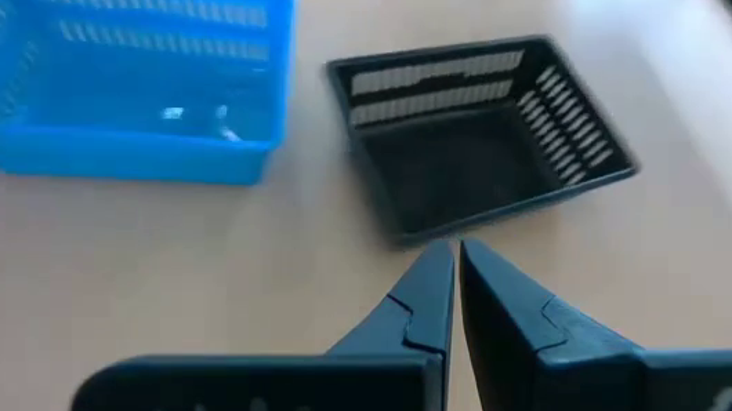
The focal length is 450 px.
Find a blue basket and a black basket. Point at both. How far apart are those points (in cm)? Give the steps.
Blue basket: pixel (138, 53), depth ~ 27.0 cm
Black basket: pixel (485, 141), depth ~ 30.8 cm
Difference in the image plane ~ 22.1 cm
Depth difference = 30.8 - 27.0 = 3.8 cm
Total distance = sqrt(difference in the image plane**2 + depth difference**2) = sqrt(22.1**2 + 3.8**2) = 22.4 cm
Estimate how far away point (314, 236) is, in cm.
25.0
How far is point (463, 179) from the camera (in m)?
0.289
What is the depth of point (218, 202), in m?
0.248
